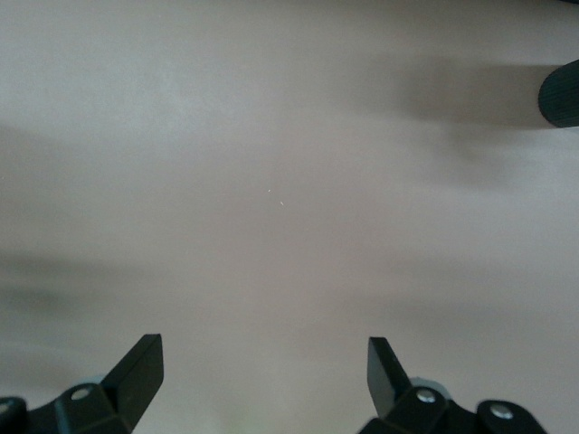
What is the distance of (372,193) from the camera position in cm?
58.8

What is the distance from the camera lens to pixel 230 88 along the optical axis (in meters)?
0.573

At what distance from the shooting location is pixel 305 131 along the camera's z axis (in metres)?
0.578

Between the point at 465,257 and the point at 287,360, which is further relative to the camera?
the point at 287,360

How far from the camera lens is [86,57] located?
22.75 inches

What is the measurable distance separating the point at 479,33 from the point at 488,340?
20.26 inches

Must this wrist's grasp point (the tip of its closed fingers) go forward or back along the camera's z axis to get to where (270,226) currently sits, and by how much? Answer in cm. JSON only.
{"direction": "forward", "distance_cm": 44.2}

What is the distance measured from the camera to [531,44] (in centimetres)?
54.0

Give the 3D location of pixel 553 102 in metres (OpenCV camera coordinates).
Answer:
(0.382, -0.170, 0.507)

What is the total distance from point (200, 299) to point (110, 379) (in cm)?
53.7

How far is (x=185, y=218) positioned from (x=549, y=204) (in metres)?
0.616

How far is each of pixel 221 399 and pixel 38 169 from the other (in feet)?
1.756

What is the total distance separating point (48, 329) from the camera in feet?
2.163

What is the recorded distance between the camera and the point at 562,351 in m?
0.613

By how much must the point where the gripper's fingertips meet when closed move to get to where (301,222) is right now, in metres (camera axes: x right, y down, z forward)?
(0.028, -0.052, 0.438)

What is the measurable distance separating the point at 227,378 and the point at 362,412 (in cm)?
26.1

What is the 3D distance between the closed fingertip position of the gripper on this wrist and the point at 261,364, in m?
0.530

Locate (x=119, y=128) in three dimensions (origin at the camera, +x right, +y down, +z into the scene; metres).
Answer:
(-0.293, -0.153, 0.593)

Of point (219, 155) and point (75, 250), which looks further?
point (75, 250)

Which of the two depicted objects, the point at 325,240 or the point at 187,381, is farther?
the point at 187,381

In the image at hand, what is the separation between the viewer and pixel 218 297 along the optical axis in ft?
2.071

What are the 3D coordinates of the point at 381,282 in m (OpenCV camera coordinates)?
(0.156, 0.112, 0.611)

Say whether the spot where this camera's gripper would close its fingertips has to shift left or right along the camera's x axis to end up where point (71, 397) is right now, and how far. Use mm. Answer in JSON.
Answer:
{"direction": "left", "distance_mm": 57}

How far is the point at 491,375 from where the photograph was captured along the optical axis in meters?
0.627

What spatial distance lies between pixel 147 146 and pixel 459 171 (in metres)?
0.526
